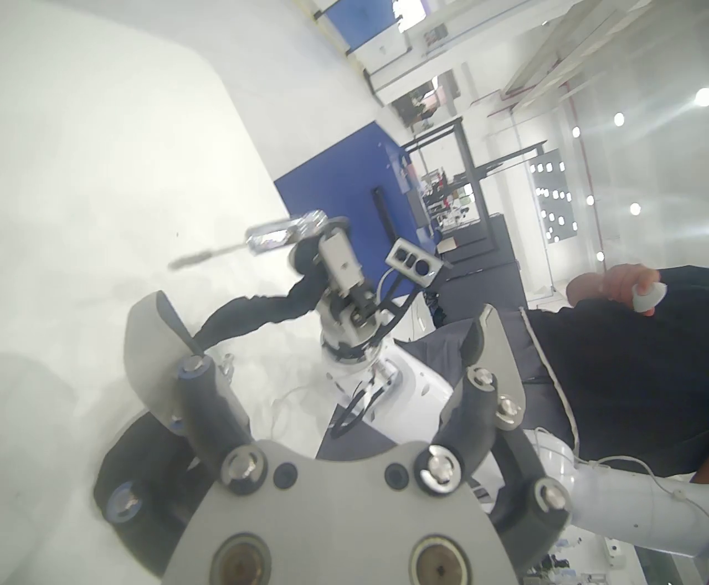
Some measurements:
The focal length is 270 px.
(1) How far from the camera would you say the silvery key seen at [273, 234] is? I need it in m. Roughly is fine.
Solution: The depth is 0.16 m.
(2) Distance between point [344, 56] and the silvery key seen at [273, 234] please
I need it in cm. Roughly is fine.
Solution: Straight line: 588 cm.
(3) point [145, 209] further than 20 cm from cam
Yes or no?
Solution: yes
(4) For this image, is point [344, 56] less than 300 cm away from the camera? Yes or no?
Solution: no
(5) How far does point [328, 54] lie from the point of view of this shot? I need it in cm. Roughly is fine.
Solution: Point [328, 54] sits about 361 cm away.
